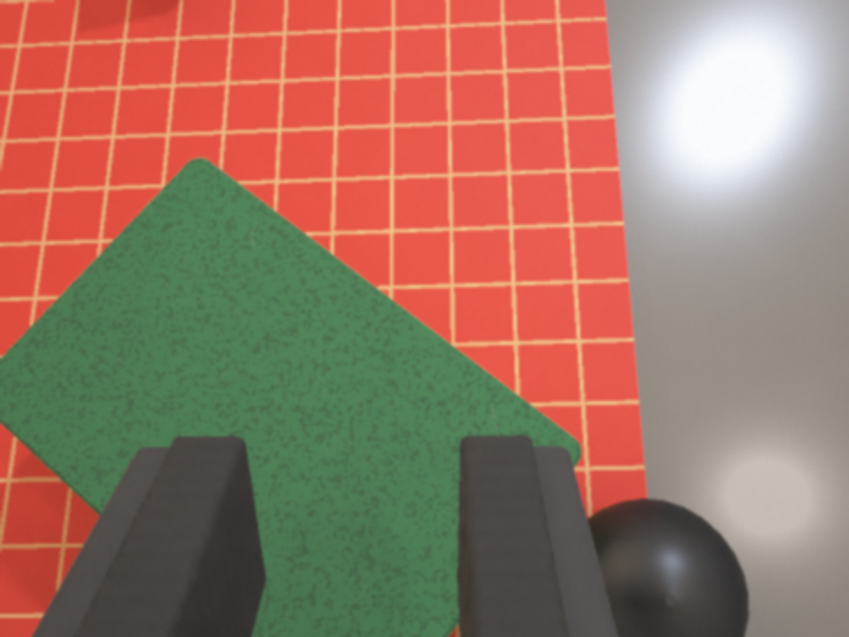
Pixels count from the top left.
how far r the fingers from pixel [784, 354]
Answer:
138 mm.
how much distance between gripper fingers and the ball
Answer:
72 mm.
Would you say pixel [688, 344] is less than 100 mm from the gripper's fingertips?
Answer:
No.
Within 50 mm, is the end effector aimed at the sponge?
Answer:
Yes.
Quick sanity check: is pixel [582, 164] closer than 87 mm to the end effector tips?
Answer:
No.
